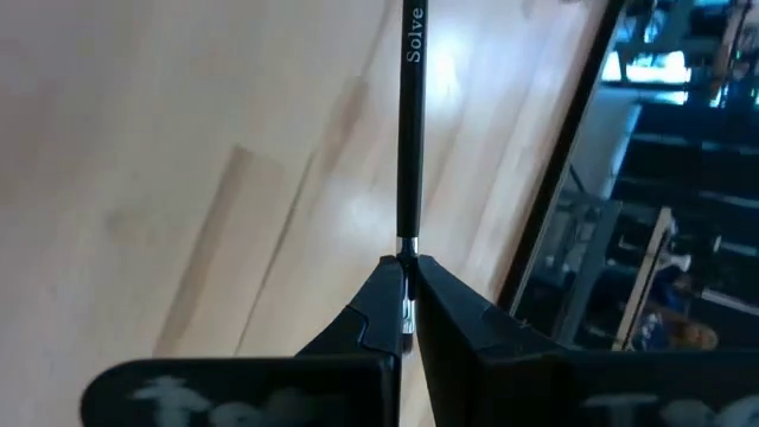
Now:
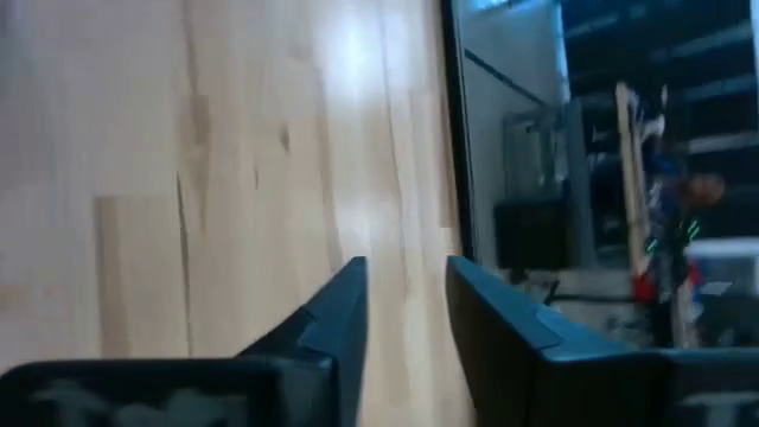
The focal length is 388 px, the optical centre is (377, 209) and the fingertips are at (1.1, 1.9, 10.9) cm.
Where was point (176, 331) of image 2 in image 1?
[236, 322]
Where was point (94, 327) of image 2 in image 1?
[167, 302]
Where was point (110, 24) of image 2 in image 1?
out of view
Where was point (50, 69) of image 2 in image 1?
out of view
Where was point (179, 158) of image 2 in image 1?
[320, 137]
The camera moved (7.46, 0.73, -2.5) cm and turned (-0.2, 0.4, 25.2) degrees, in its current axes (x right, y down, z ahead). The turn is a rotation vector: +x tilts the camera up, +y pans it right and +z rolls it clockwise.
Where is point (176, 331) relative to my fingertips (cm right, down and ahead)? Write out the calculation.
Match in image 1: (236, 322)
Lens distortion: small
With the camera's turn undone = (236, 322) rotated by (0.2, -0.4, -25.2) degrees = (295, 371)
Shift in x = 295 − 176 = 119 px
Pixels from centre = 295 − 377 = -82 px
Depth = (focal length × move right − pixels from centre × move ahead) / shift = (388 × 7.46 − (-82) × (-2.5)) / 119 = (2894.48 − 205) / 119 = 2689.48 / 119 = 22.6 cm
Right of the camera = (x − centre x) × depth / focal length = (176 − 377) × 22.6 / 388 = -11.7 cm
Down from the camera = (y − centre y) × depth / focal length = (331 − 209) × 22.6 / 388 = 7.1 cm
Offset = (right, down, depth) − fingertips = (-11.7, 7.1, 22.6) − (1.1, 1.9, 10.9) = (-12.8, 5.2, 11.7) cm
Between the fingers? no
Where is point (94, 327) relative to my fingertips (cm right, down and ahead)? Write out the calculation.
Match in image 1: (167, 302)
Lens distortion: small
With the camera's turn undone = (167, 302) rotated by (0.2, -0.4, -25.2) degrees = (223, 382)
Shift in x = 223 − 94 = 129 px
Pixels from centre = 223 − 377 = -154 px
Depth = (focal length × move right − pixels from centre × move ahead) / shift = (388 × 7.46 − (-154) × (-2.5)) / 129 = (2894.48 − 385) / 129 = 2509.48 / 129 = 19.5 cm
Right of the camera ≈ -14.5 cm
Down from the camera ≈ 6.0 cm
Offset = (right, down, depth) − fingertips = (-14.5, 6.0, 19.5) − (1.1, 1.9, 10.9) = (-15.6, 4.1, 8.6) cm
Between the fingers? no
